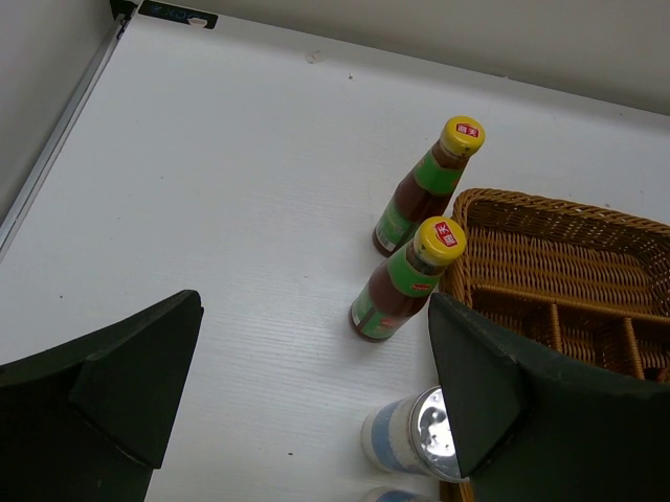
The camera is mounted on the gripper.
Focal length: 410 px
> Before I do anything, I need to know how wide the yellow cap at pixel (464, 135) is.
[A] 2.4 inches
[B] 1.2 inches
B
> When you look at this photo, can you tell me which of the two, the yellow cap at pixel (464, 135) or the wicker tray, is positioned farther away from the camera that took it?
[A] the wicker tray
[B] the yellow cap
A
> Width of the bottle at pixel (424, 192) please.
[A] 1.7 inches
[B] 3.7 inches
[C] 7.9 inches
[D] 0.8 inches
A
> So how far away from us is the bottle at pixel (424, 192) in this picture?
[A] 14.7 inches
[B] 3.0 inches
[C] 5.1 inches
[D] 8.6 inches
A
